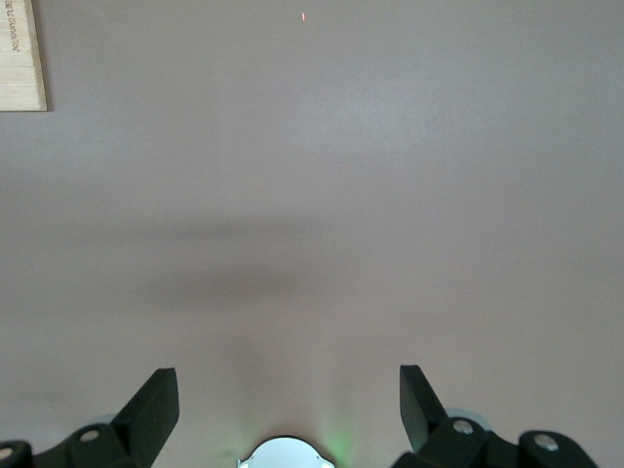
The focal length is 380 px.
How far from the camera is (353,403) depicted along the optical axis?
70.2cm

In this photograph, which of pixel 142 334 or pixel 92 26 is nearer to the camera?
pixel 92 26

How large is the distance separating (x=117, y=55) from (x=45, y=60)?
0.380 ft

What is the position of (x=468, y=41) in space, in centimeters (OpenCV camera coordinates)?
(23.6, -29.8, 57.4)

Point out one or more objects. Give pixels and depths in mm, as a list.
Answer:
- cutting board (19,54): 584 mm

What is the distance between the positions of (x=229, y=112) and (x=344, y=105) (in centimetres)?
18.4

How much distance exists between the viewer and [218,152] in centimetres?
61.4

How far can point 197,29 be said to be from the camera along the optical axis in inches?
22.71

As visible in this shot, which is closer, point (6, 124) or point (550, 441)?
point (550, 441)

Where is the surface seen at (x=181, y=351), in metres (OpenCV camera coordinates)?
(-0.242, 0.211, 0.685)

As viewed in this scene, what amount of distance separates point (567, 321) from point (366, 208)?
41.6 centimetres

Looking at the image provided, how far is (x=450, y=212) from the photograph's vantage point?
0.627 m

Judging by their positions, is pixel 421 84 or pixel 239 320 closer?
pixel 421 84

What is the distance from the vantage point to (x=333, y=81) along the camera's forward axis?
58.9cm

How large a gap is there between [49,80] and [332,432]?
782 mm

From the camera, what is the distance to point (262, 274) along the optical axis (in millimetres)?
654

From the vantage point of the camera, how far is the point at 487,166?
2.006ft

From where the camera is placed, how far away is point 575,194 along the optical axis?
618mm
